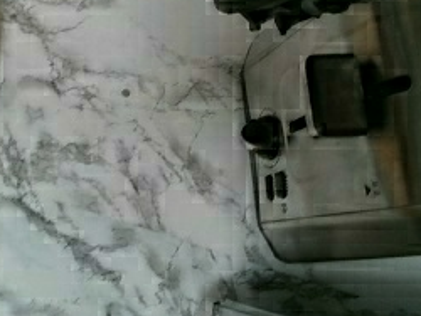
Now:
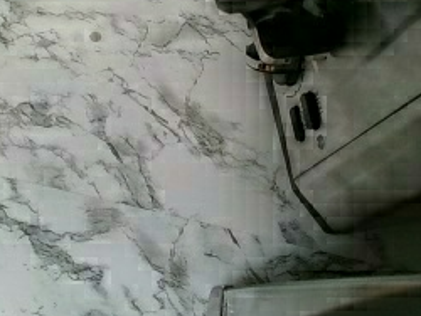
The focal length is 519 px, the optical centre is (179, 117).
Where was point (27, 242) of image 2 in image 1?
[70, 251]
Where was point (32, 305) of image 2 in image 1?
[72, 296]
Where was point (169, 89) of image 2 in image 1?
[177, 140]
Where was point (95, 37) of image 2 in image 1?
[125, 93]
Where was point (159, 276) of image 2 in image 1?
[159, 280]
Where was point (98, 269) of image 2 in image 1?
[118, 273]
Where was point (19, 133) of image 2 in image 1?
[66, 167]
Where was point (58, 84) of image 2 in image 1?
[96, 130]
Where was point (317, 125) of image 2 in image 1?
[284, 196]
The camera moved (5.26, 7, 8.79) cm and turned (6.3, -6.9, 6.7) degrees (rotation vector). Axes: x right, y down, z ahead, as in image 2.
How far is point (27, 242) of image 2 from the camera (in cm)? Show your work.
In image 1: (70, 251)
Lens distortion: small
With the camera's turn undone = (70, 251) rotated by (-6.3, 6.9, -6.7) degrees = (151, 320)
Disparity in x = 151 - 27 = 124 px
Pixels from centre = 151 - 179 = -28 px
Depth = (focal length × move right - pixels from centre × move ahead) / disparity = (519 × 5.26 - (-28) × 8.79) / 124 = (2729.94 - (-246.12)) / 124 = 2976.06 / 124 = 24.0 cm
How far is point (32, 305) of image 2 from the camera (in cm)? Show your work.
In image 1: (72, 296)
Lens distortion: small
With the camera's turn undone = (72, 296) rotated by (-6.3, 6.9, -6.7) degrees = (158, 367)
Disparity in x = 158 - 32 = 126 px
Pixels from centre = 158 - 179 = -21 px
Depth = (focal length × move right - pixels from centre × move ahead) / disparity = (519 × 5.26 - (-21) × 8.79) / 126 = (2729.94 - (-184.59)) / 126 = 2914.53 / 126 = 23.1 cm
